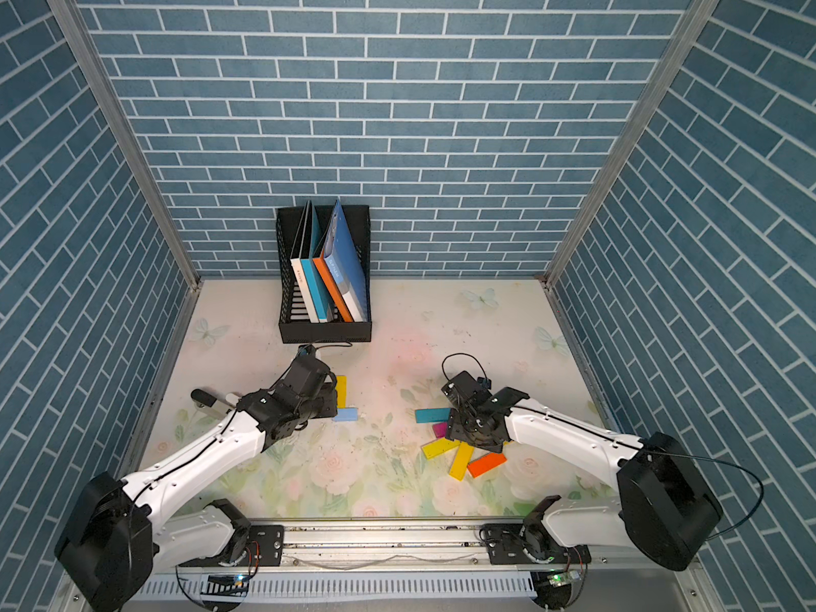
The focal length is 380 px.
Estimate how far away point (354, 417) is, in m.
0.925
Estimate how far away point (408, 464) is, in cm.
86.2
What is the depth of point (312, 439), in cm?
89.9
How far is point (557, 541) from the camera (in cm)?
63.2
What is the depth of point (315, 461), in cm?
86.6
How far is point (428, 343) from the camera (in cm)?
107.8
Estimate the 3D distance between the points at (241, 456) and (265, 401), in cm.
8.9
